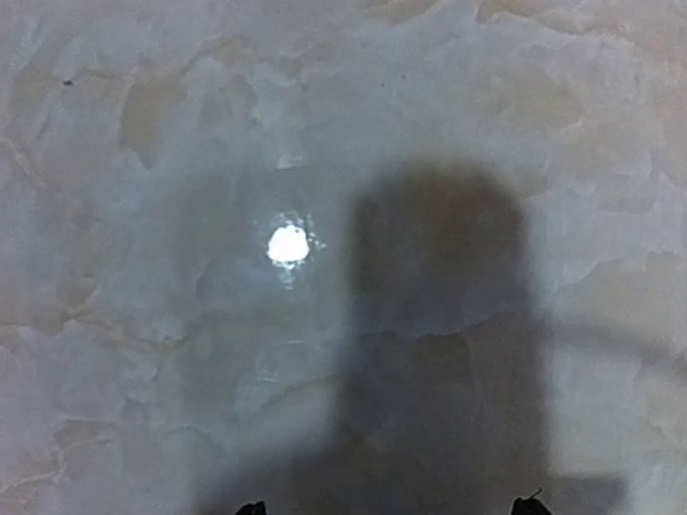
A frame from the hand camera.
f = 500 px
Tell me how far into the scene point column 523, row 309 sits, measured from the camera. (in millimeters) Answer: About 101 mm
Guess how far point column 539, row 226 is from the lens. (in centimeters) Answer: About 10.2 cm
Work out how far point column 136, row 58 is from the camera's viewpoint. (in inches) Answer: About 4.1 in
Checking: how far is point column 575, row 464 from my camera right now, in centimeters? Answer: About 10.1 cm
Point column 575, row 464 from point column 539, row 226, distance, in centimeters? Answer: About 5.7 cm
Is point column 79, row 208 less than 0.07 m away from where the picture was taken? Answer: No
